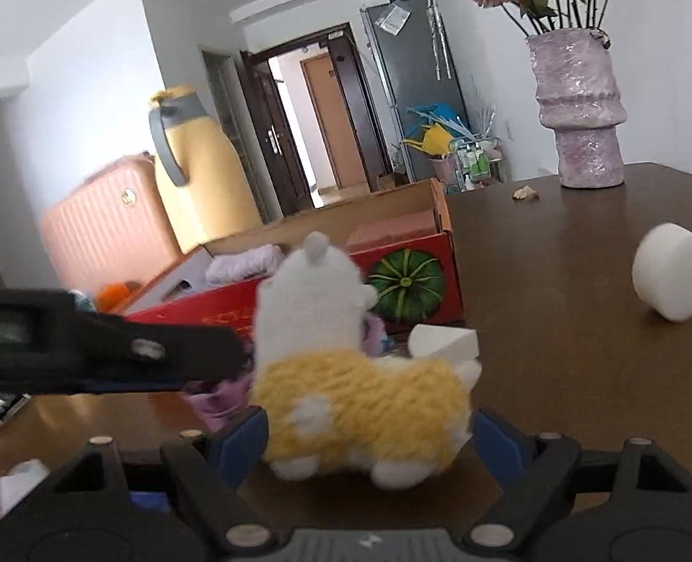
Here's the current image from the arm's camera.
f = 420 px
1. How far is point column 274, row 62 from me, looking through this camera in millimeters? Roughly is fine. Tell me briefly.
Point column 274, row 62 sits about 4552 mm away.
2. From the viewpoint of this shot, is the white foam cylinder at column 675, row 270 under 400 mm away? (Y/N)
Y.
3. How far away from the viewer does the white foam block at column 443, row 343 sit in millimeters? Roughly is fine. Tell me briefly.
Its depth is about 248 mm.
